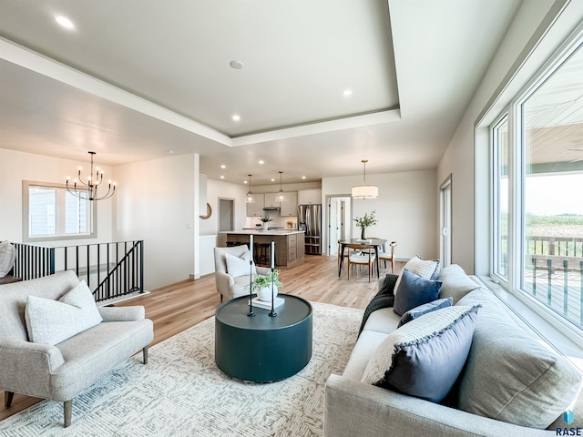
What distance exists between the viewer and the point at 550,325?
1525 millimetres

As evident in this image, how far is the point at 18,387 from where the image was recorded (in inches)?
62.4

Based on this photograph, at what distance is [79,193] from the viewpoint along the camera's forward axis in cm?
620

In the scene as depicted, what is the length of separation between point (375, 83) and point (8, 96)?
4170 millimetres

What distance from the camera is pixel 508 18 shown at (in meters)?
1.80

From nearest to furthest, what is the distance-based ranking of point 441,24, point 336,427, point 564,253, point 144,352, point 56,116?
1. point 336,427
2. point 564,253
3. point 441,24
4. point 144,352
5. point 56,116

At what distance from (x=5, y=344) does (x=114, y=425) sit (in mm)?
842

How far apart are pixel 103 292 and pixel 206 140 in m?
4.56

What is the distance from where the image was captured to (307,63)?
257 cm

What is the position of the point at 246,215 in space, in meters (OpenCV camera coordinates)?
(-1.87, -0.13, 10.61)

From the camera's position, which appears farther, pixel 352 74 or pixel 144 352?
pixel 352 74

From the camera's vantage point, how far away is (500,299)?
1959 millimetres

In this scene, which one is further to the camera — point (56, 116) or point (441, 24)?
point (56, 116)

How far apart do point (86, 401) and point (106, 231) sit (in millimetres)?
6003

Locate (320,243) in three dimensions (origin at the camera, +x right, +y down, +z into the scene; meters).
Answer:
(1.01, 0.88, 9.02)

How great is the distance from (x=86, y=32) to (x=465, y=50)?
3172mm

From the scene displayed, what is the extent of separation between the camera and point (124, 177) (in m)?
6.41

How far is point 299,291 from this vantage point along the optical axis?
457 centimetres

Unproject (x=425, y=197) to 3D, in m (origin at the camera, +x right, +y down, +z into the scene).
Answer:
(3.94, -0.63, 7.50)

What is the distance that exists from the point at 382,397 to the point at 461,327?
45 cm

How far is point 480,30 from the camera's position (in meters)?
1.91

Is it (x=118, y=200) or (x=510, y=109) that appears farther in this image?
(x=118, y=200)

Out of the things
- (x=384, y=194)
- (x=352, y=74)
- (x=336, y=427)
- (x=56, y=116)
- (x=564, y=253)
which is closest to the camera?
(x=336, y=427)
